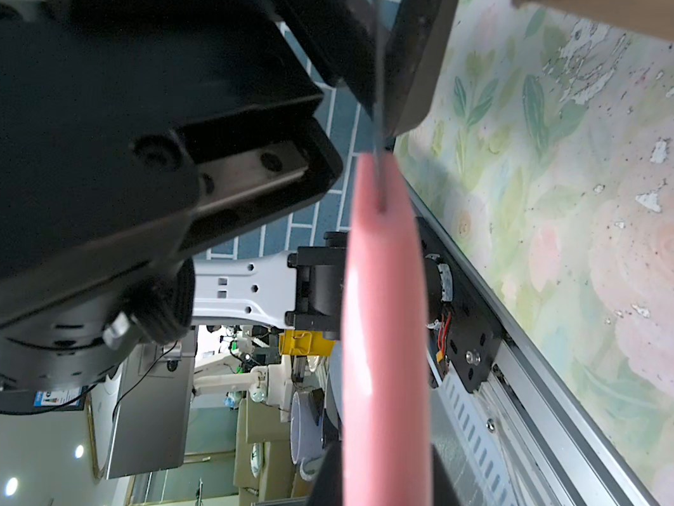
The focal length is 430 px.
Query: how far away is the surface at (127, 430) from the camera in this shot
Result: That's 0.921 metres.
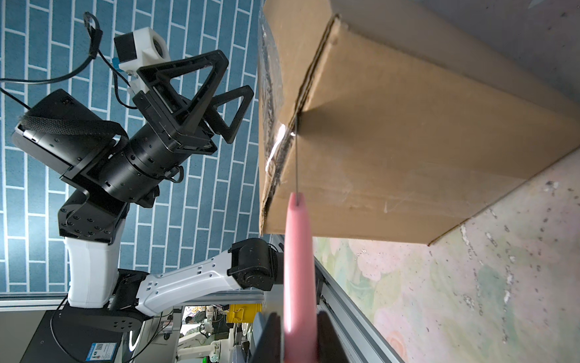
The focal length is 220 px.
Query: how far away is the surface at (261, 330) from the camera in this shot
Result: That's 0.653 metres.
